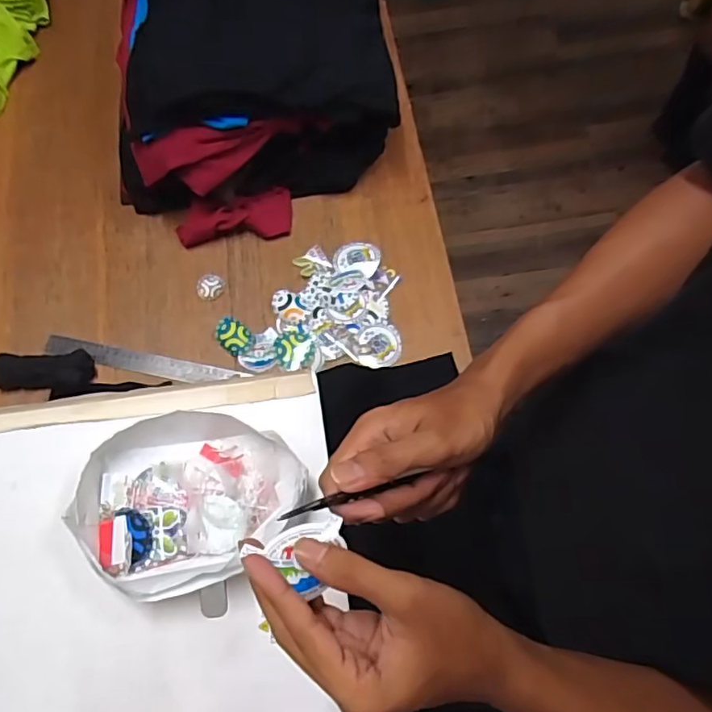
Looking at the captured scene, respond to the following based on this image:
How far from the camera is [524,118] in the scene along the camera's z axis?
1.903 metres

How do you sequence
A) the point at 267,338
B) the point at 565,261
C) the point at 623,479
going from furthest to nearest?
the point at 565,261 > the point at 267,338 > the point at 623,479

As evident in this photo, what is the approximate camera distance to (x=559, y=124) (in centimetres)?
191.4

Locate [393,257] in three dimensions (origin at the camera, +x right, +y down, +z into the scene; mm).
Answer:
(49, -132, 817)

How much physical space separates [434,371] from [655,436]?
1.328 feet

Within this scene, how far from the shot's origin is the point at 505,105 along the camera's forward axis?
1.910 m

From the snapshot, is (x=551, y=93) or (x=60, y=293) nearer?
(x=60, y=293)

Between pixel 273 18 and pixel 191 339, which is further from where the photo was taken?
pixel 273 18

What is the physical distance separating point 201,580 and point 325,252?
1.610ft

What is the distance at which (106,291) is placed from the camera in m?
0.792

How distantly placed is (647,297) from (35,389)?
70.5 centimetres

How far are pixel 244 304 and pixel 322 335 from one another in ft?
0.388

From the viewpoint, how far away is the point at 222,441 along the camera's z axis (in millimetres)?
549

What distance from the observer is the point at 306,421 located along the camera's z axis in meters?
0.566

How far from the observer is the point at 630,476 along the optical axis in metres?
0.377

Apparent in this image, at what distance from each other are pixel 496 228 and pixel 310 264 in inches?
42.35

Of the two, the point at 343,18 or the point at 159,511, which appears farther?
the point at 343,18

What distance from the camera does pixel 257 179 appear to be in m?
0.819

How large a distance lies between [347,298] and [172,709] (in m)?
0.515

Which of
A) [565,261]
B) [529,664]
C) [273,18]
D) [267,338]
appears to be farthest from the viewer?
[565,261]

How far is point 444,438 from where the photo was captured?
1.126 ft

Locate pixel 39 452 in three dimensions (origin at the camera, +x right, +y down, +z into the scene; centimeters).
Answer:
(-31.1, 9.5, 53.8)

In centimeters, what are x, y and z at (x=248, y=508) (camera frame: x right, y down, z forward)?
(-10.0, 14.2, 51.8)
